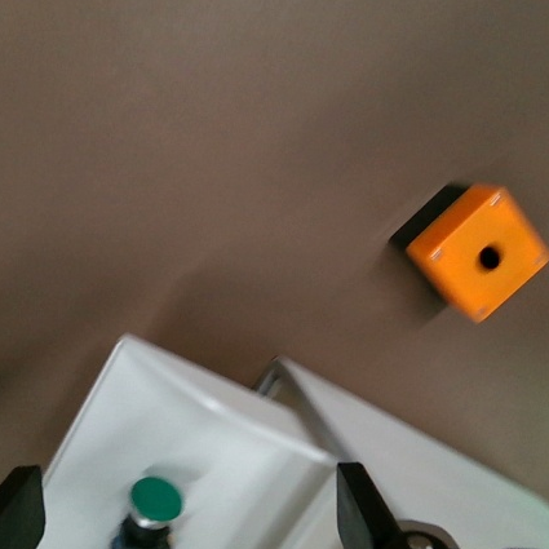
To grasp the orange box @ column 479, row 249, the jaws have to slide right.
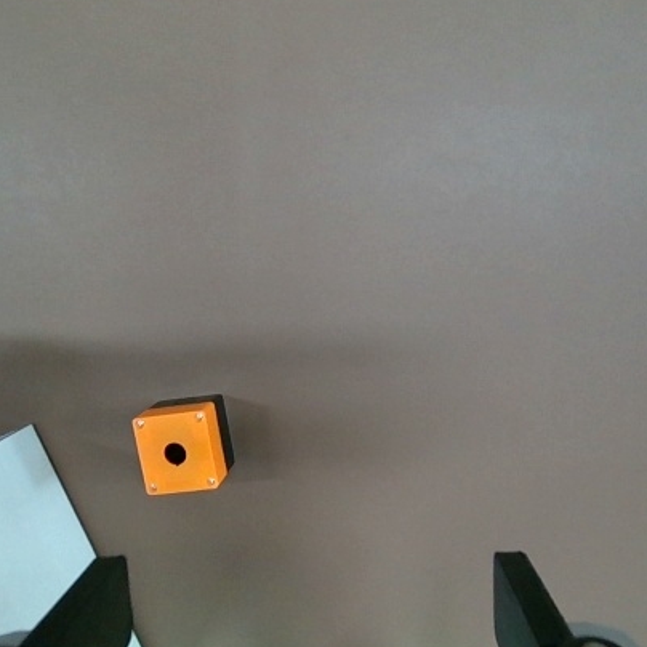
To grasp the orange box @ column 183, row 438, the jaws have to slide left.
